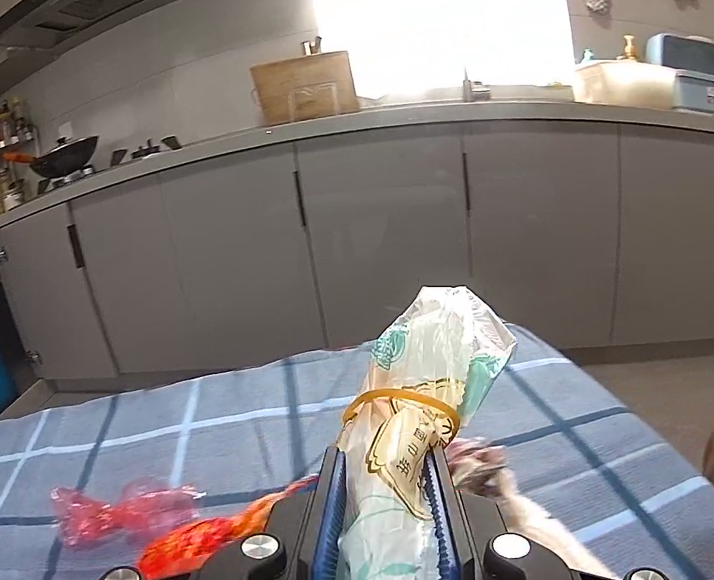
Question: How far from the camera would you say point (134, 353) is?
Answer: 144 cm.

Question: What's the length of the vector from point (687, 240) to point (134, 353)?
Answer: 180 cm.

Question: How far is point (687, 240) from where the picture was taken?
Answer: 105 cm.

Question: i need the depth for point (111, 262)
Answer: 133 cm.

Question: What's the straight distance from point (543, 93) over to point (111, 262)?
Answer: 161 cm.

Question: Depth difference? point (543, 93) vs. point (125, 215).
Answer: 21 cm.

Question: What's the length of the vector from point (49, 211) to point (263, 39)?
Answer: 100 cm.

